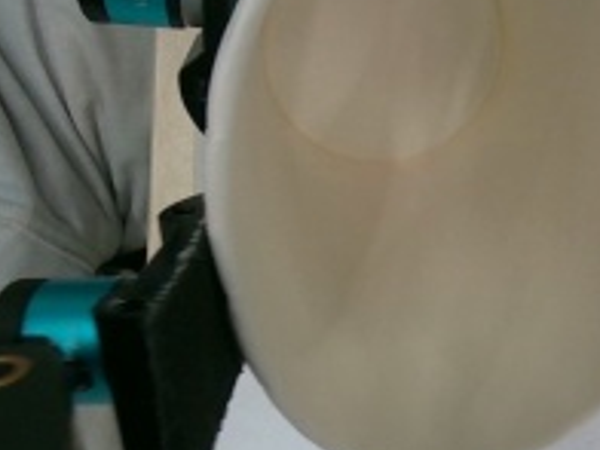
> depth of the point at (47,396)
about 6.8 cm
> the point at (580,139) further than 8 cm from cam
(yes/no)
yes
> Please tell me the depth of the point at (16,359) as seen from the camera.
about 7.4 cm
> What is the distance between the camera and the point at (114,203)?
about 34.5 cm
